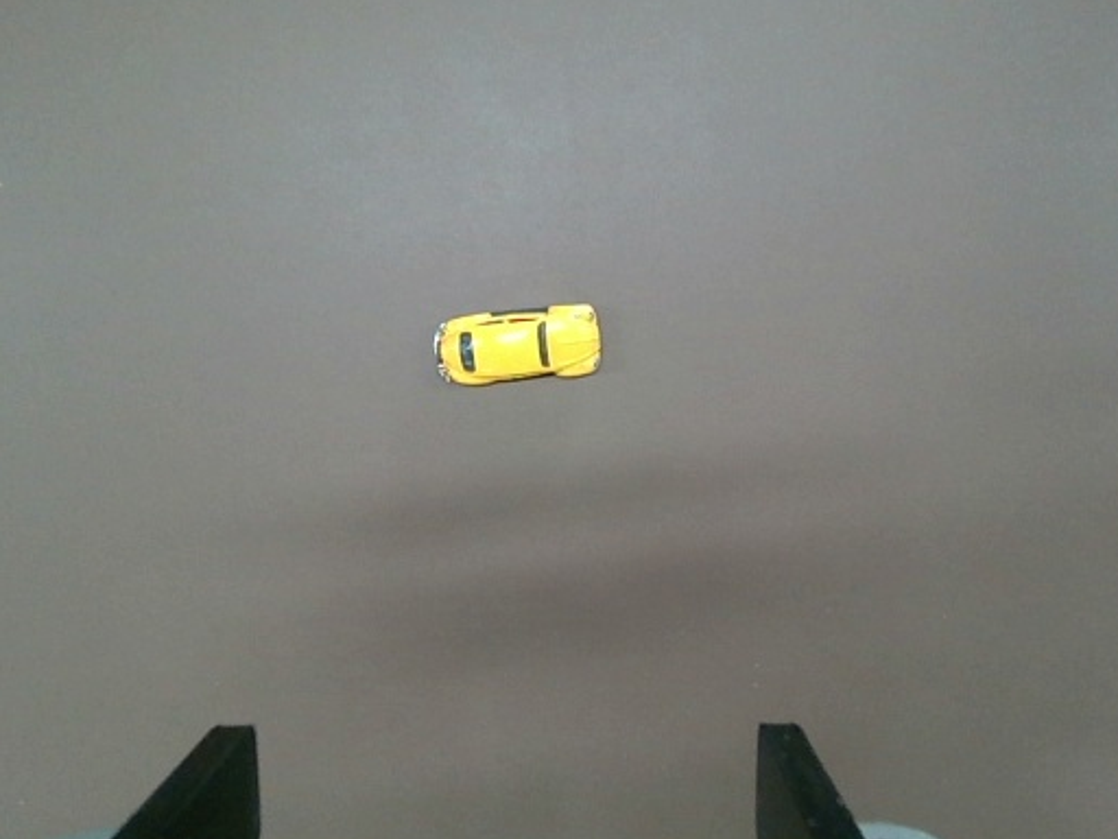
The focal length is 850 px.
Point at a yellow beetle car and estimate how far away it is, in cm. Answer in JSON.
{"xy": [544, 341], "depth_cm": 55.4}
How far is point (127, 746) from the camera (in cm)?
61.4
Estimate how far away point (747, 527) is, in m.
0.60
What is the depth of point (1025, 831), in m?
0.64
